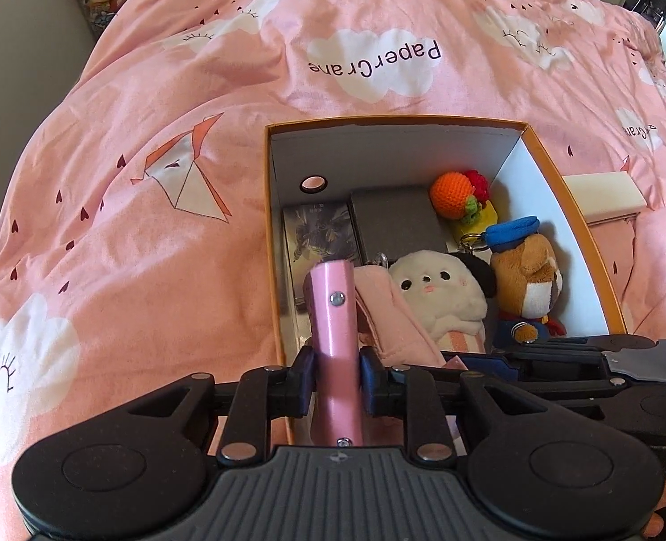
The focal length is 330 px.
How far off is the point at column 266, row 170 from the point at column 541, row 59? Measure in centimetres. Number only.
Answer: 53.7
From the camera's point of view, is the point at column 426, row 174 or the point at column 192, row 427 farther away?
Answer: point at column 426, row 174
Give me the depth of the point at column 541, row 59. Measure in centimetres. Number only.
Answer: 39.6
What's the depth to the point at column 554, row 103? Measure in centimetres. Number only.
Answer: 34.9
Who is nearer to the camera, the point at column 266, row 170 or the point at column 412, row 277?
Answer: point at column 266, row 170
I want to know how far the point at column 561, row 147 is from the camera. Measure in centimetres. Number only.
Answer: 32.4
